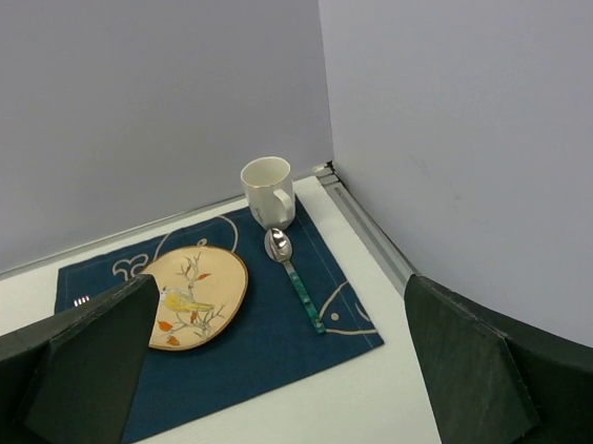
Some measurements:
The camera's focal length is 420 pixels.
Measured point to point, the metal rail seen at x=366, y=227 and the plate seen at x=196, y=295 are 31.1cm apart.
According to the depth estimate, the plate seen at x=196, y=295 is 63.2cm from the camera.
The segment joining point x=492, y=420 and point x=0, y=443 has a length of 9.4cm.
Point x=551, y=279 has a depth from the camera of 40.0cm.
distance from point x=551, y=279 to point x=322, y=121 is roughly 51.7cm
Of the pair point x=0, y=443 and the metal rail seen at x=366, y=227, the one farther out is the metal rail seen at x=366, y=227.
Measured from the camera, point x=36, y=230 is 74.7cm away.
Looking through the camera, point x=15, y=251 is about 75.8cm away.
